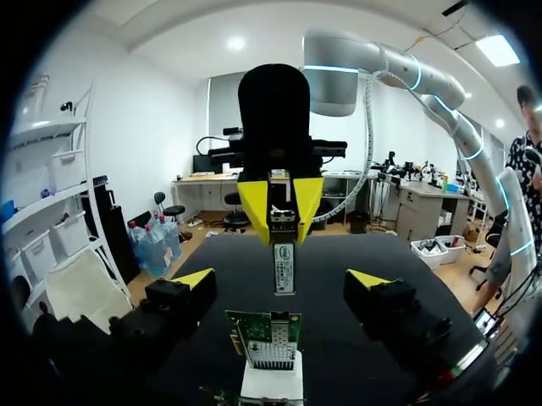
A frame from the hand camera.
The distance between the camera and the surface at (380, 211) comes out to 2.25 m.
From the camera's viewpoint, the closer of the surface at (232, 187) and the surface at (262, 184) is the surface at (262, 184).
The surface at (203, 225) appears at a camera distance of 2.59 m.
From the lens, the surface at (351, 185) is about 2.53 m away.
